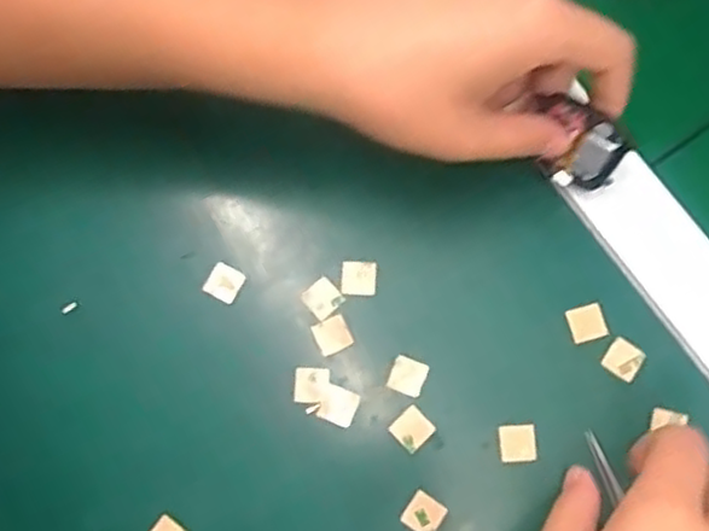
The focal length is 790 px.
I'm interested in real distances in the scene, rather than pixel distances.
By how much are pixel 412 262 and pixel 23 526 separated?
0.204 metres

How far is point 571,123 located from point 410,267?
3.80 inches

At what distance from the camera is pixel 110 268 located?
14.55 inches

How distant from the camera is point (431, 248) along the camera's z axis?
14.34 inches

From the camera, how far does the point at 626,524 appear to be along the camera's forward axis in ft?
0.859

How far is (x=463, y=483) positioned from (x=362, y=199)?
137 millimetres

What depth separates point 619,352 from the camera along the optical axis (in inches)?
13.71

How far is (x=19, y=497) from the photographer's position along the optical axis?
1.128ft

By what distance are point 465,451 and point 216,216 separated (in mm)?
157

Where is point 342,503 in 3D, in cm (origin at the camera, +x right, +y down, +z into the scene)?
(-0.5, 10.3, 34.1)

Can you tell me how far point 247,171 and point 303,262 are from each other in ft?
0.168

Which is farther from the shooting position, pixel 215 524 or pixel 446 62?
pixel 215 524

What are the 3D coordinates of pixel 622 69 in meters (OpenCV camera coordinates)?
(0.109, -0.080, 0.316)

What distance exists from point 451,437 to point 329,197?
0.124 metres

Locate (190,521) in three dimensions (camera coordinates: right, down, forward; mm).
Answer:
(-71, 111, 344)

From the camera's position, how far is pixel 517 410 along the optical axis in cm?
34.6

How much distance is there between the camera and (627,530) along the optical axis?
0.855ft

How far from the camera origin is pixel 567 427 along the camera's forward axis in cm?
34.3

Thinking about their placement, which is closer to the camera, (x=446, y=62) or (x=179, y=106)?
(x=446, y=62)

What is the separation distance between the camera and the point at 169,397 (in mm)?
359
